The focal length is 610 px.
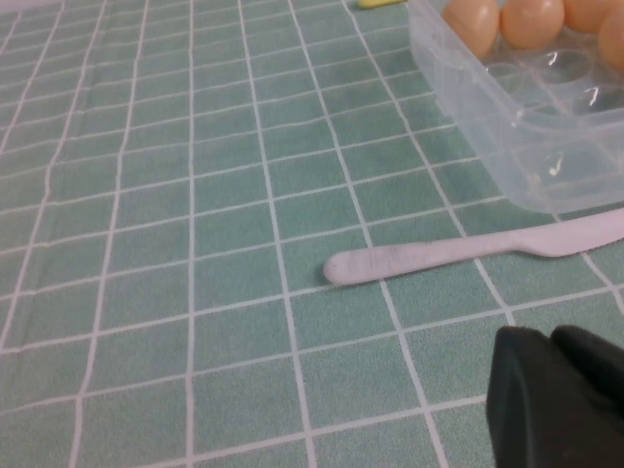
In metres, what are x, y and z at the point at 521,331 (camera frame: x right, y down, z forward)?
(0.038, 0.018, 0.109)

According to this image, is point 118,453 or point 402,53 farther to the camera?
point 402,53

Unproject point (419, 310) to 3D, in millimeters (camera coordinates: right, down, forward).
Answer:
(48, 34, 273)

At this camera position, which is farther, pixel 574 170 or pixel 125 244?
pixel 125 244

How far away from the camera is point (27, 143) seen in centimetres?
45.5

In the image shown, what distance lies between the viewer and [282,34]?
1.761 feet

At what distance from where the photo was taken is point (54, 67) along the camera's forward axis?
56.0 cm

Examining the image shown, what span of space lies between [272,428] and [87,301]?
0.426 feet

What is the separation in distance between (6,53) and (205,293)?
1.468 feet

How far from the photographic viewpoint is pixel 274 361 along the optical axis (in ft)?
0.86

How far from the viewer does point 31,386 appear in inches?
10.80

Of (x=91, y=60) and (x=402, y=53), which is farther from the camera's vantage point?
(x=91, y=60)

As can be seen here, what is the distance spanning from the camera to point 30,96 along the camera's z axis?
1.704 feet

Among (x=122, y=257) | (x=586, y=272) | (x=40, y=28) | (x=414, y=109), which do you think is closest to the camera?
(x=586, y=272)

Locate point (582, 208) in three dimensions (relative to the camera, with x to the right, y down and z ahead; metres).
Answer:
(0.134, -0.013, 0.303)

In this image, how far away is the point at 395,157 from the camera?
0.37 metres

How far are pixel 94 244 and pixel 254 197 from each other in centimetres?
9.4

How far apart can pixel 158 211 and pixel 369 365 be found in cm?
17.2

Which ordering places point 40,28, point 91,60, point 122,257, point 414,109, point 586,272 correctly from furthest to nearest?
point 40,28, point 91,60, point 414,109, point 122,257, point 586,272

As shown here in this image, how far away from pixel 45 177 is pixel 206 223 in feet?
0.46

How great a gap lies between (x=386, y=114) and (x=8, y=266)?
0.813 feet

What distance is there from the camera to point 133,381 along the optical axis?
26.8 centimetres

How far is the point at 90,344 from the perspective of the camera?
289 mm
